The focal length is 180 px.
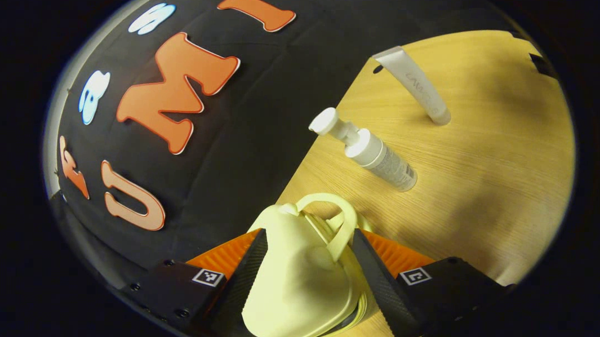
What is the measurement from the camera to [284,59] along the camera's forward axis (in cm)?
49.1

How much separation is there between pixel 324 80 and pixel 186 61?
1.626 ft

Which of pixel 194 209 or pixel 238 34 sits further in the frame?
pixel 194 209

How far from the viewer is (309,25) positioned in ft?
1.545

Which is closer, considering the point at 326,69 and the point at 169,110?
the point at 169,110

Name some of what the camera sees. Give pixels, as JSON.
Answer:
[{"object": "pale yellow suitcase", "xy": [303, 272]}, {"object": "wooden worktop", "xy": [486, 179]}]

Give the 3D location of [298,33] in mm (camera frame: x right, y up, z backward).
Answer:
(-13, 554, -469)

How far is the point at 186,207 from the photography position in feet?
1.771

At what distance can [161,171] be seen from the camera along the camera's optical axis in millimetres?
464

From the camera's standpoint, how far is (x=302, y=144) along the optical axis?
0.637 metres

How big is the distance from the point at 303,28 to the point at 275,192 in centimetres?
73.0

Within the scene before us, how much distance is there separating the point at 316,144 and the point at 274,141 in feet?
0.570

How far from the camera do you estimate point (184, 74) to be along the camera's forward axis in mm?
393

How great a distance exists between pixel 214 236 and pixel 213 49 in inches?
30.19

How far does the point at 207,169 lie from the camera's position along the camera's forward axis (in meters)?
0.534

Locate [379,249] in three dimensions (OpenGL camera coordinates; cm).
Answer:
(5.5, -6.5, -10.4)

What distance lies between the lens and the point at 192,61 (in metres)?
0.388
